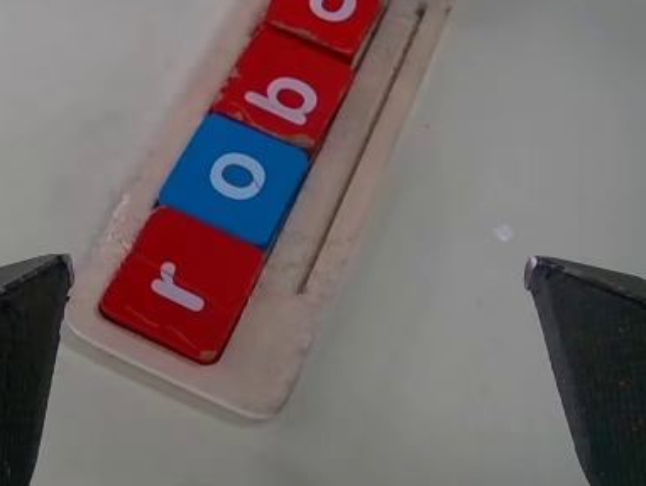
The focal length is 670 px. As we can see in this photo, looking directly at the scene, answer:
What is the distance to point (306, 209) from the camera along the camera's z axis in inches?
6.85

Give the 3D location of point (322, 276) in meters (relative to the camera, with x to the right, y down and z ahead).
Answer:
(-0.001, 0.008, 0.169)

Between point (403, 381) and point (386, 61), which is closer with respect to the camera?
point (403, 381)

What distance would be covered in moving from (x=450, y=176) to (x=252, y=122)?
0.189 feet

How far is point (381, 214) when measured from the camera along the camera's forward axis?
0.599 feet

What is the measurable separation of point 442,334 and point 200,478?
0.224 feet

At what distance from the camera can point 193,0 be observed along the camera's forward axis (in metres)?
0.204

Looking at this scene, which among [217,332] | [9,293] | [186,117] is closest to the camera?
[9,293]

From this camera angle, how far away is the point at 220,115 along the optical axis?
0.578 feet

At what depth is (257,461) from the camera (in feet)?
0.498

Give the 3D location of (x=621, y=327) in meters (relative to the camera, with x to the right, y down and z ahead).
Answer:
(0.035, 0.010, 0.083)

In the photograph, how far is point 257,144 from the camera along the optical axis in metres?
0.173

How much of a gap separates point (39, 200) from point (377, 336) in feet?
0.311

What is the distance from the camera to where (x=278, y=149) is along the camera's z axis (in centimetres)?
17.3

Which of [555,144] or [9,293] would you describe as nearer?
[9,293]

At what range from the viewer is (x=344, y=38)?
189 mm

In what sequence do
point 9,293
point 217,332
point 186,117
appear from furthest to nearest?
point 186,117
point 217,332
point 9,293

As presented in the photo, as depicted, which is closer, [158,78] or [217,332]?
[217,332]

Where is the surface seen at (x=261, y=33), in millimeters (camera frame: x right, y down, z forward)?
(-18, -60, 187)

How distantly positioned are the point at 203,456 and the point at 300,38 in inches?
4.53

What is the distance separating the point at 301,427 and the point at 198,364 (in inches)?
1.11

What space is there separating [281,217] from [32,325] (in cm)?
8.9

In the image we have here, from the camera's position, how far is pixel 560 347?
0.316 feet
